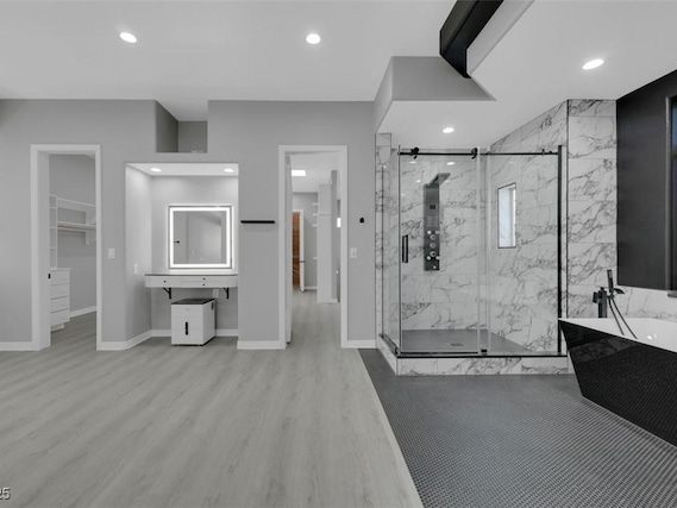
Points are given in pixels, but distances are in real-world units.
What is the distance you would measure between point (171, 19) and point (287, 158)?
1.93 meters

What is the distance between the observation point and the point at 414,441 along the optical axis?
223 cm

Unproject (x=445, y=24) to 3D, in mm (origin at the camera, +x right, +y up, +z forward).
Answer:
(841, 1818, 2898)

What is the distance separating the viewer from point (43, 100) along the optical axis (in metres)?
4.13

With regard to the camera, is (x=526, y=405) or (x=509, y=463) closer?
(x=509, y=463)

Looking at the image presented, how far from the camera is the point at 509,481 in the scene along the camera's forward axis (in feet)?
6.14

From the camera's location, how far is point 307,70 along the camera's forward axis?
11.8ft

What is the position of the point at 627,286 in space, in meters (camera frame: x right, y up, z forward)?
(2.64, -0.29, 3.42)

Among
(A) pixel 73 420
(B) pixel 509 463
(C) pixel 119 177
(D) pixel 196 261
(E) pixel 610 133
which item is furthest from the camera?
(D) pixel 196 261

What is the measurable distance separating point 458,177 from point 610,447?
2569 mm

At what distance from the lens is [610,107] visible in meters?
3.53

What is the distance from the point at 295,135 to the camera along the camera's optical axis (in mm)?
4298

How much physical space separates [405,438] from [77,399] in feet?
8.29

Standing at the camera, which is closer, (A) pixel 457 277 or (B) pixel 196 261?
(A) pixel 457 277

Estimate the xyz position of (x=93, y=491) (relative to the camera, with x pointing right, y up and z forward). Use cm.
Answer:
(-118, -115, 169)

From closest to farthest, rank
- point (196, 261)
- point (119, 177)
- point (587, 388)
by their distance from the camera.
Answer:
point (587, 388) → point (119, 177) → point (196, 261)

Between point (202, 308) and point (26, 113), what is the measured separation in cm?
310

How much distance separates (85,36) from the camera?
2.97 m

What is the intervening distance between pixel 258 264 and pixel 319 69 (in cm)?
221

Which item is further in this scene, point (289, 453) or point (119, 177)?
point (119, 177)

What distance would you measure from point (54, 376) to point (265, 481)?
2.73 metres

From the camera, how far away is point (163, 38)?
9.91 ft

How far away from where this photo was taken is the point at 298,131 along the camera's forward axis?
4.30 meters
